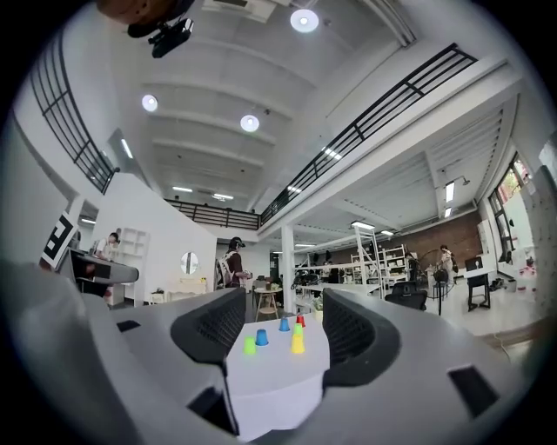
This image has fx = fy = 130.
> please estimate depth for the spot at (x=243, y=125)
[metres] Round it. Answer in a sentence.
The range from the camera to the spot at (x=243, y=125) is 3.29 m.
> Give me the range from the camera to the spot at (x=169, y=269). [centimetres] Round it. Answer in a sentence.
The spot at (x=169, y=269) appears at a camera distance of 282 cm.
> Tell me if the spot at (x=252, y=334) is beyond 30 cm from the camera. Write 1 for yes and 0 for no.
1
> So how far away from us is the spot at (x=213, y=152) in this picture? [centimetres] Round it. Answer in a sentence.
The z-distance from the camera to the spot at (x=213, y=152) is 549 cm.
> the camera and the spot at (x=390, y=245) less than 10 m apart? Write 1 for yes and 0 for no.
1
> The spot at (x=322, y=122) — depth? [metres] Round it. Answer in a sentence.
The camera is separated from the spot at (x=322, y=122) by 3.24 m.
